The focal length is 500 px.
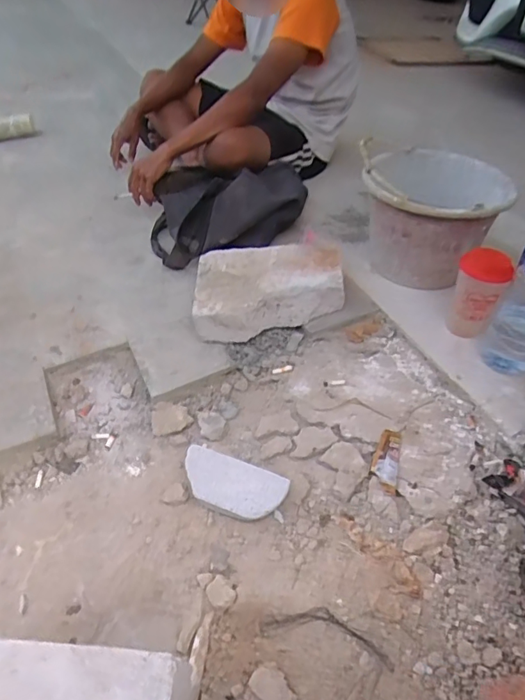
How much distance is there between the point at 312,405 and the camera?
0.813m

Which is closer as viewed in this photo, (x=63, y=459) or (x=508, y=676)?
(x=508, y=676)

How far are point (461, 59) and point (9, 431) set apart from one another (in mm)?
2525

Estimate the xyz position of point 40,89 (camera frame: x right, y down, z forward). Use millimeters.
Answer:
(-770, -905, 1733)

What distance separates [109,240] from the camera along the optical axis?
110.3 cm

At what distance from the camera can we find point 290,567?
640mm

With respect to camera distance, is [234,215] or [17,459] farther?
[234,215]

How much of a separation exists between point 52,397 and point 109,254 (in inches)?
14.19

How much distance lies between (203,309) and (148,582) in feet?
1.375

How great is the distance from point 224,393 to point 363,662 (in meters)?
0.431

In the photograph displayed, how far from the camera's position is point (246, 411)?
0.820m

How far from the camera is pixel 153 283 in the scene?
101.2 centimetres

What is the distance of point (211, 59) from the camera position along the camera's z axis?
127.1cm

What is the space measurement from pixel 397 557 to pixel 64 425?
538 millimetres

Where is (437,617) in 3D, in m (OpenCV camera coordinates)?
(0.204, 0.312, 0.582)

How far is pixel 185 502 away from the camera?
71.5cm

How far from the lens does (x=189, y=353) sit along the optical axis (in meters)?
0.859

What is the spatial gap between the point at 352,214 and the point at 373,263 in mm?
240

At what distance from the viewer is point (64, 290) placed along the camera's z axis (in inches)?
39.33

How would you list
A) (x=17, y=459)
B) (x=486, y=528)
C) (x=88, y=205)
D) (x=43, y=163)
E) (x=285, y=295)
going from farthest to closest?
(x=43, y=163) → (x=88, y=205) → (x=285, y=295) → (x=17, y=459) → (x=486, y=528)

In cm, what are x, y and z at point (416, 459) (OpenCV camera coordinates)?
(22.2, 15.8, 72.0)

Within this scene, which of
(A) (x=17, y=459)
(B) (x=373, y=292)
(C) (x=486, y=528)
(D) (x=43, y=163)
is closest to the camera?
(C) (x=486, y=528)

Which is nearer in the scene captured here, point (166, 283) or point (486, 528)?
point (486, 528)
